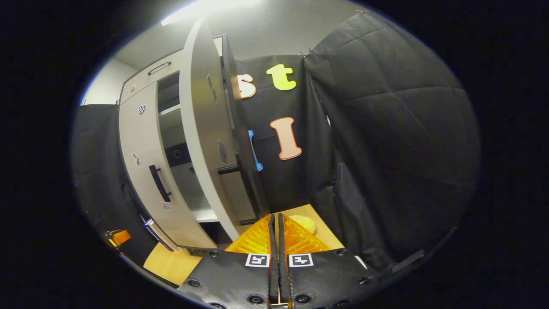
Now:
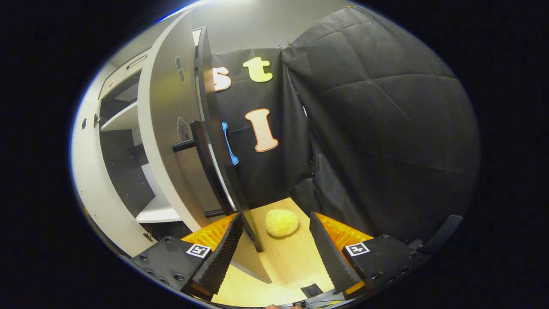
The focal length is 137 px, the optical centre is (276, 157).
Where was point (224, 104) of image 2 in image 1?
[250, 111]
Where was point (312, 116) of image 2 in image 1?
[335, 126]
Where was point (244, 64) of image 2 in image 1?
[268, 71]
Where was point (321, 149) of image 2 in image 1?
[342, 158]
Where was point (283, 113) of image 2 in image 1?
[307, 121]
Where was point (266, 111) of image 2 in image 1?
[290, 120]
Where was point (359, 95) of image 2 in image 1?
[381, 107]
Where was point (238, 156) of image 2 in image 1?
[263, 163]
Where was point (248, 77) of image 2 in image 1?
[272, 84]
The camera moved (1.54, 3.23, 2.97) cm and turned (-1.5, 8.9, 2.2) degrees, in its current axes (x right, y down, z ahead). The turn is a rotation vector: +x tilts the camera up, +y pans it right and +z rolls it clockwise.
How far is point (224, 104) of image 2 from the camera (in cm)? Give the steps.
In image 1: (250, 111)
Lens distortion: too large to triangulate
Estimated depth ~ 76.1 cm
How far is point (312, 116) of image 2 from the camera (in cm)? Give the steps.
In image 1: (335, 126)
Lens distortion: too large to triangulate
Estimated depth ~ 81.1 cm
